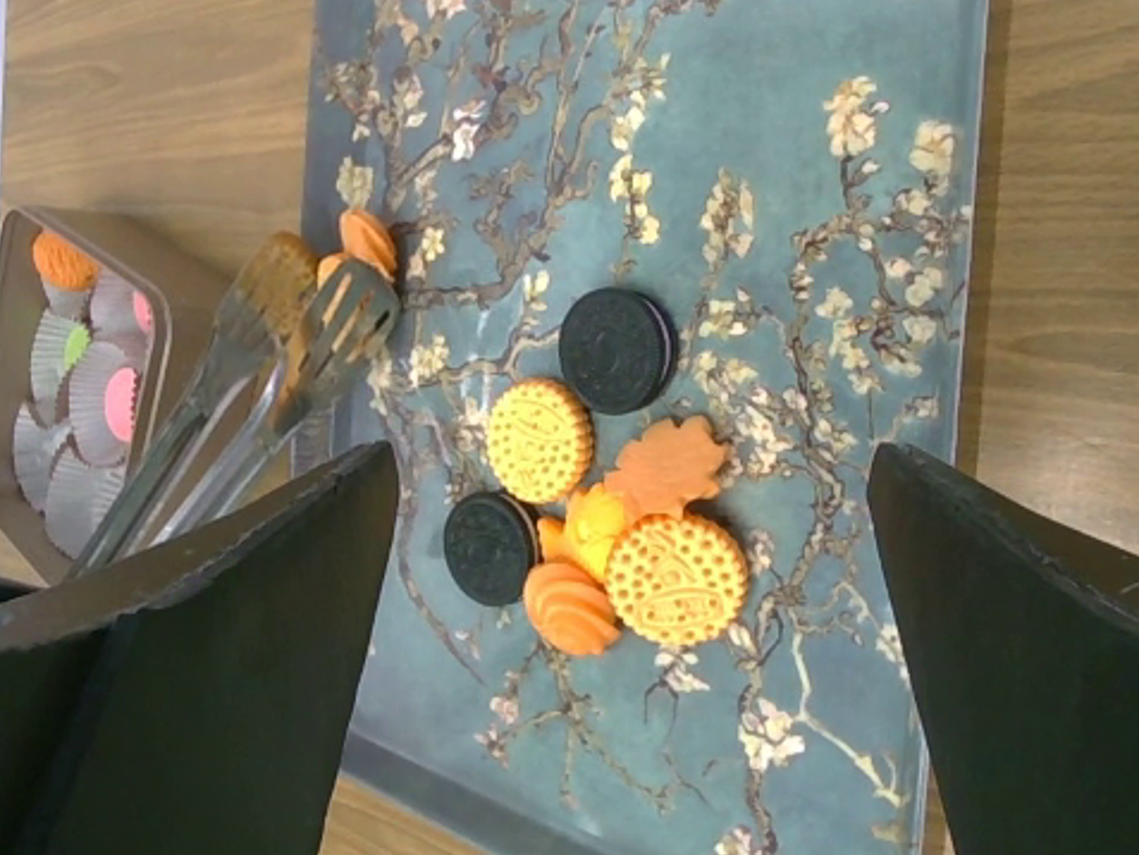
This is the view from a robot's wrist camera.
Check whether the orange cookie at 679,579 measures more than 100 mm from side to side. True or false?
False.

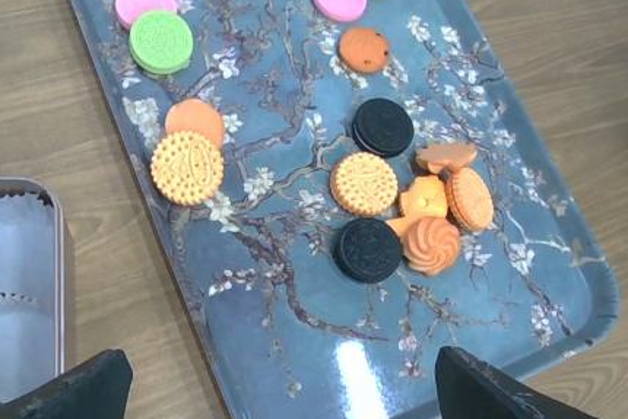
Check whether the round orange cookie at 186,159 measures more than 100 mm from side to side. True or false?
False.

